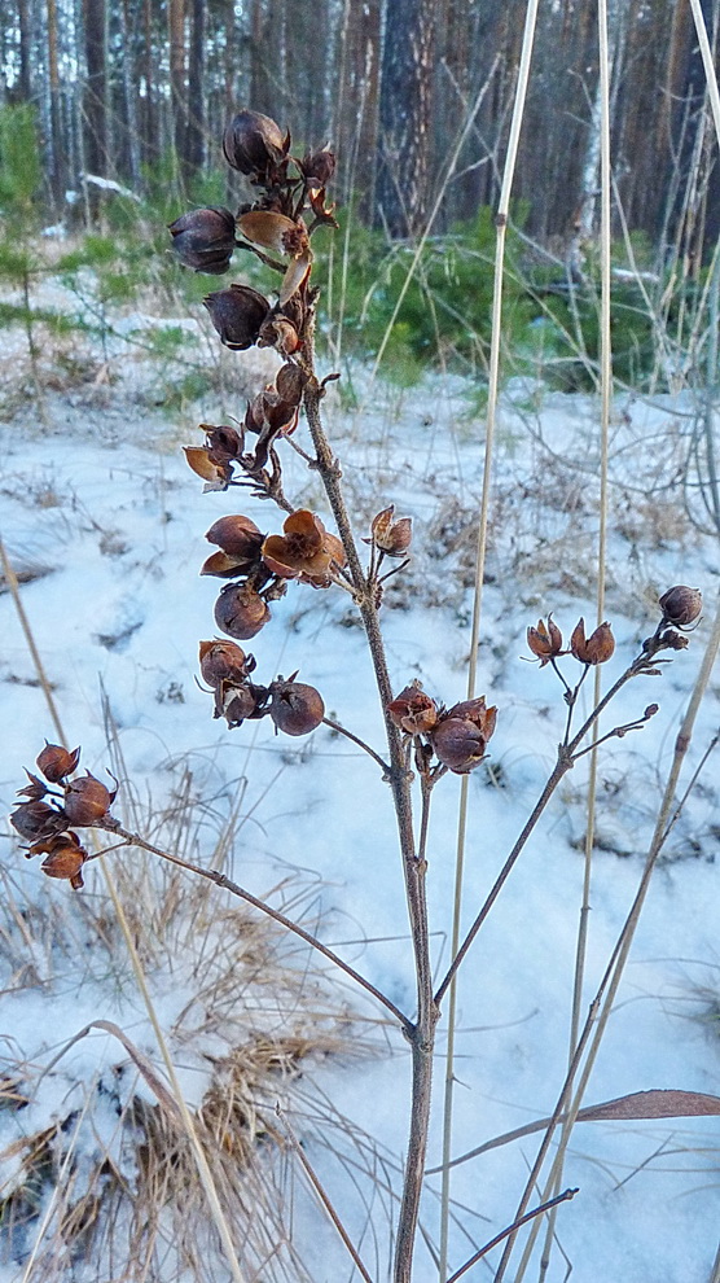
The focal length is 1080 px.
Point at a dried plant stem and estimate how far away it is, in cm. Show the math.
Pixel: (536, 813)
Edge pixels: (435, 999), (657, 634)
Apparent span = sqrt((657 - 435)^2 + (999 - 634)^2) = 427 px
True span: about 4.9 cm
Distance = focal length * true span / apparent span = 1080 * 4.9 / 427 = 12.4 cm
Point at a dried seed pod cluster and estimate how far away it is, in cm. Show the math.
Pixel: (268, 410)
Edge pixels: (258, 114), (279, 726)
Apparent span = sqrt((279 - 258)^2 + (726 - 114)^2) = 612 px
True span: about 5.6 cm
Distance = focal length * true span / apparent span = 1080 * 5.6 / 612 = 9.9 cm
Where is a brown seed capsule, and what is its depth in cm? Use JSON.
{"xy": [303, 551], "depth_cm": 10.0}
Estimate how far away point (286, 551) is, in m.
0.100
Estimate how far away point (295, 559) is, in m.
0.100
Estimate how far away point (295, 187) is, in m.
0.099
